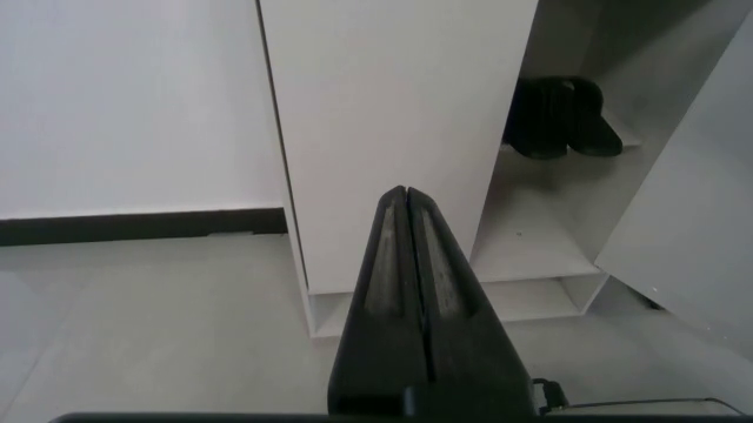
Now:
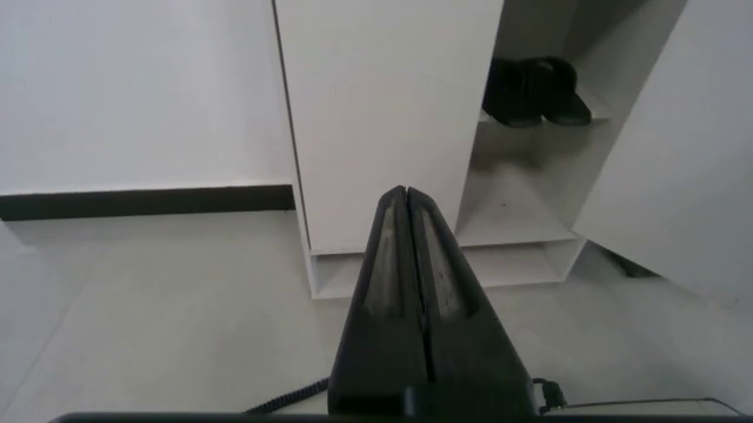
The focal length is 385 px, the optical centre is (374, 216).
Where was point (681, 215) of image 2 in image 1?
[725, 257]
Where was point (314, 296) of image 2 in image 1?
[312, 334]
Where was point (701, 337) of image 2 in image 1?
[738, 382]
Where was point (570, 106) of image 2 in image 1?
[599, 134]
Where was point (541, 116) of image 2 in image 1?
[567, 146]
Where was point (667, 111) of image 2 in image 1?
[713, 141]
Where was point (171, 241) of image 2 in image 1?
[157, 270]
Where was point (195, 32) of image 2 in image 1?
[181, 48]
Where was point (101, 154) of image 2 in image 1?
[81, 178]
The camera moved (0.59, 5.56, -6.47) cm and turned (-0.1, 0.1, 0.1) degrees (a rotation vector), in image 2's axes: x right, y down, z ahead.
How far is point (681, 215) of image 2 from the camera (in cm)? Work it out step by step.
Same point in image 1: (725, 257)
Lens distortion: small
Without the rotation = (725, 257) rotated by (0.1, -0.1, -0.1) degrees = (724, 256)
Parallax in x = 724 - 681 = 43 px
Pixels from centre = 724 - 374 = 350 px
Depth = (focal length · move right - pixels from centre · move ahead) / parallax = (385 · 0.59 - 350 · (-6.47)) / 43 = (227.15 - (-2264.5)) / 43 = 2491.65 / 43 = 57.9 cm
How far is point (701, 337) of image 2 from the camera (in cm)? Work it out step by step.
Same point in image 1: (738, 382)
Lens distortion: small
Without the rotation = (738, 382) rotated by (0.1, -0.1, -0.1) degrees = (737, 380)
Parallax in y = 380 - 337 = 43 px
Pixels from centre = 380 - 216 = 164 px
Depth = (focal length · move down - pixels from centre · move ahead) / parallax = (385 · 5.56 - 164 · (-6.47)) / 43 = (2140.6 - (-1061.08)) / 43 = 3201.68 / 43 = 74.5 cm
